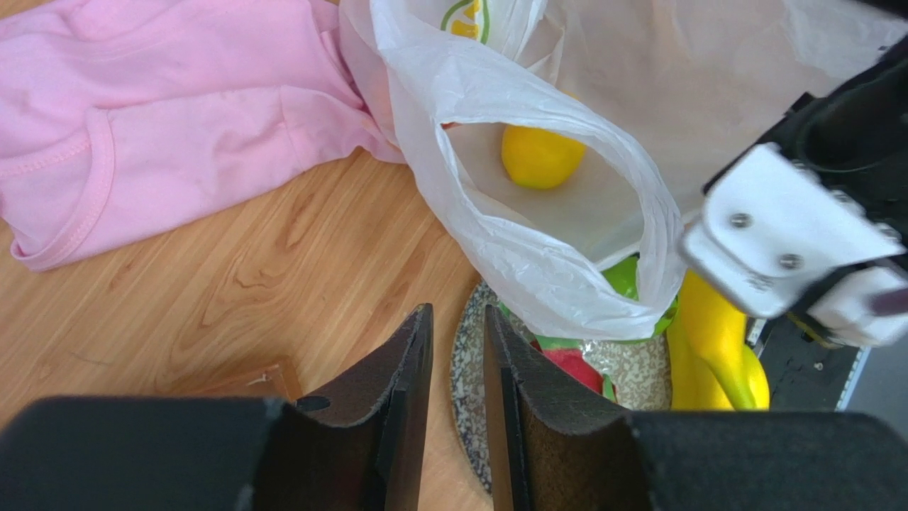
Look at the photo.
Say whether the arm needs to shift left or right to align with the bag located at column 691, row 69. Right
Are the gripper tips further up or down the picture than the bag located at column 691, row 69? Down
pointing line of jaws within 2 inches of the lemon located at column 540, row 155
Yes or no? No
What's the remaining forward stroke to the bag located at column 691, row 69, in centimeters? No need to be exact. 35 centimeters
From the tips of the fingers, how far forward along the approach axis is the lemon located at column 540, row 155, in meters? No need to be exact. 0.21 meters
